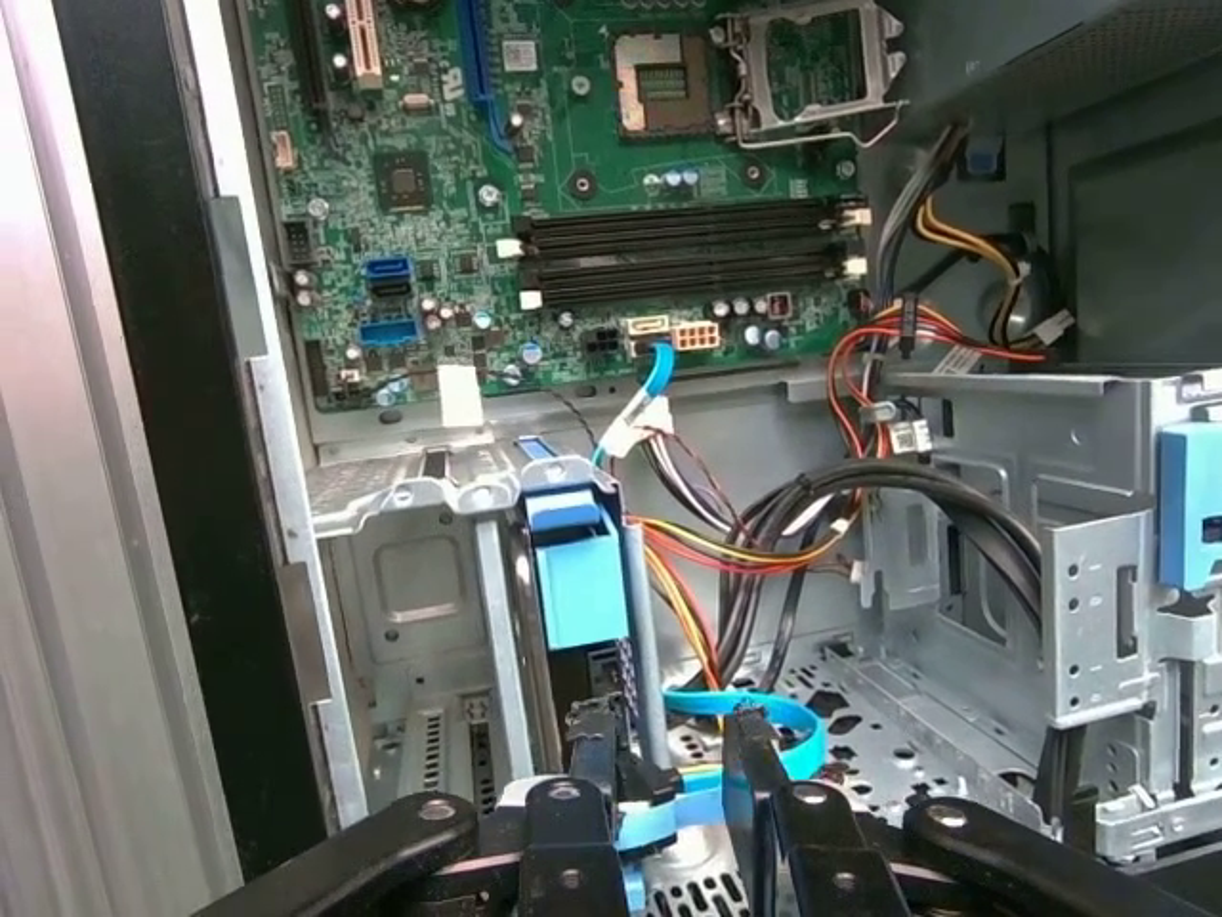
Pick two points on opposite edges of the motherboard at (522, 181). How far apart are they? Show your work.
True size ≈ 24.4 cm
Endpoints: (278, 207), (854, 148)
Apparent size = √((854 − 278)² + (207 − 148)²) = 579 px
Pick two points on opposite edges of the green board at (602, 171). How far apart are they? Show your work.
True size ≈ 24.1 cm
Endpoints: (281, 207), (850, 144)
Apparent size = √((850 − 281)² + (207 − 144)²) = 572 px
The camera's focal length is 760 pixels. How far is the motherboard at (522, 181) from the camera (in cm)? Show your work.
Depth = focal length × true size / apparent size = 760 × 24.4 / 579 = 32.0 cm
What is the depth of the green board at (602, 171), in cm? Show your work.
Depth = focal length × true size / apparent size = 760 × 24.1 / 572 = 32.0 cm
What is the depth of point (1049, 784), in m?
0.243
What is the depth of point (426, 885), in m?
0.093
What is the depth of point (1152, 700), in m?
0.228
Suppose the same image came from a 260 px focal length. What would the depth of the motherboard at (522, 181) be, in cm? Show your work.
Depth = focal length × true size / apparent size = 260 × 24.4 / 579 = 11.0 cm
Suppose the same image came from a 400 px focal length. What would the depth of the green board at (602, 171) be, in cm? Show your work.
Depth = focal length × true size / apparent size = 400 × 24.1 / 572 = 16.9 cm
